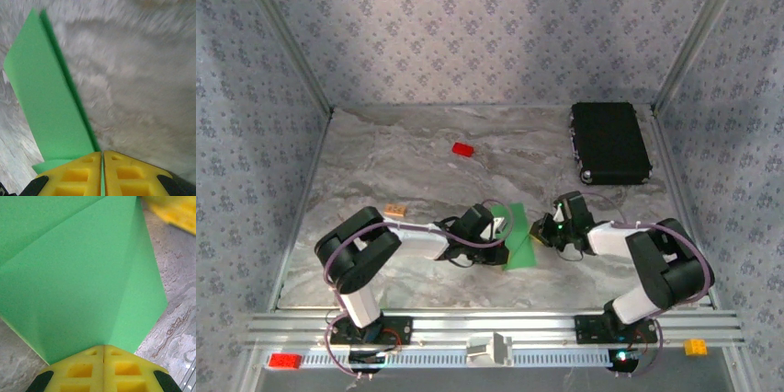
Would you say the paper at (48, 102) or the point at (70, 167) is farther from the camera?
The paper at (48, 102).

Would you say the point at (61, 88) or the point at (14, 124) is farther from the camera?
The point at (14, 124).

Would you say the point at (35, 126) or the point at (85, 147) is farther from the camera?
The point at (35, 126).

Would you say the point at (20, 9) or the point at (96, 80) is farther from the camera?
The point at (20, 9).

